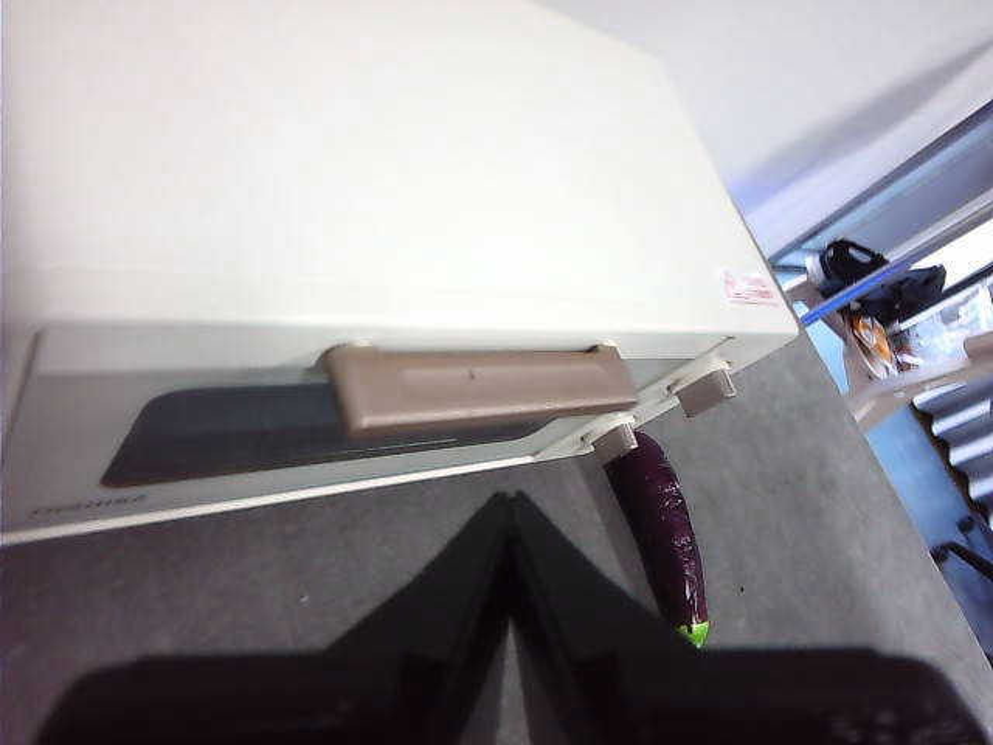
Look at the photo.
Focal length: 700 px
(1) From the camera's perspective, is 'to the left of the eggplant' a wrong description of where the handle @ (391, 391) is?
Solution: no
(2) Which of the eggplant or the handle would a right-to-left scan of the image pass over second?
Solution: the handle
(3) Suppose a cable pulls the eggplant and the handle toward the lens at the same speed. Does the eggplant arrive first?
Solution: no
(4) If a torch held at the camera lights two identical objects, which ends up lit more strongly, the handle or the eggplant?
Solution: the handle
